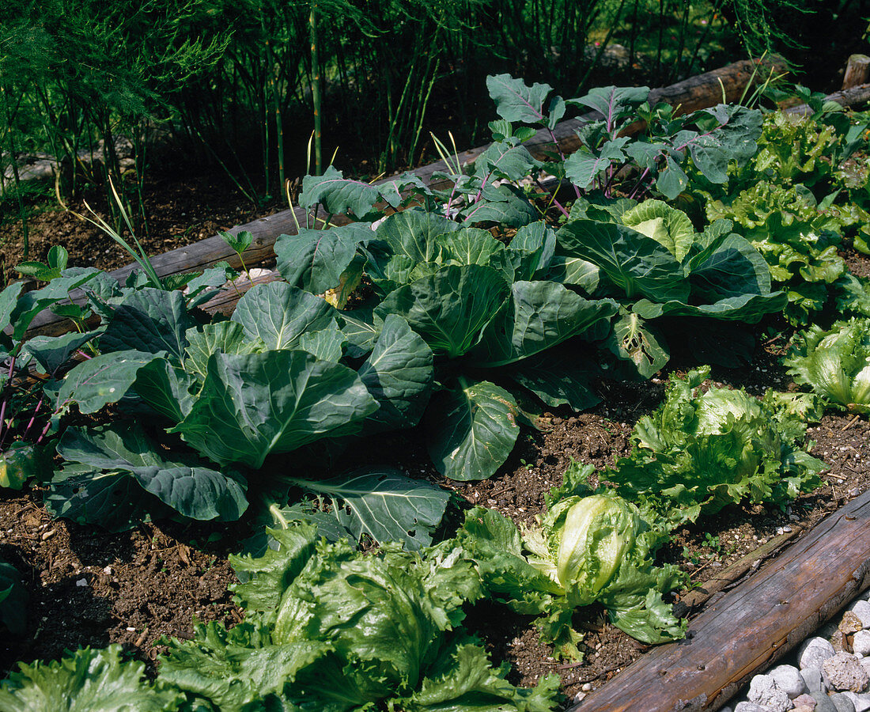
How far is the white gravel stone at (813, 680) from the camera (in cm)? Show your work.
Edge pixels: (808, 667), (819, 692)
Actual size ≈ 8.5 cm
Size in pixels = √((819 − 808)² + (692 − 667)²) = 27 px
Focal length ≈ 670 px
Distance = focal length × actual size / size in pixels = 670 × 8.5 / 27 = 210.9 cm
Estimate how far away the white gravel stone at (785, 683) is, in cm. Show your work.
Edge pixels: (778, 665), (799, 695)
Actual size ≈ 11.0 cm
Size in pixels = √((799 − 778)² + (695 − 665)²) = 37 px
Distance = focal length × actual size / size in pixels = 670 × 11.0 / 37 = 199.2 cm
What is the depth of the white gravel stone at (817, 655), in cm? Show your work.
Edge pixels: (797, 653), (834, 653)
Actual size ≈ 11.8 cm
Size in pixels = 834 − 797 = 37 px
Distance = focal length × actual size / size in pixels = 670 × 11.8 / 37 = 213.7 cm
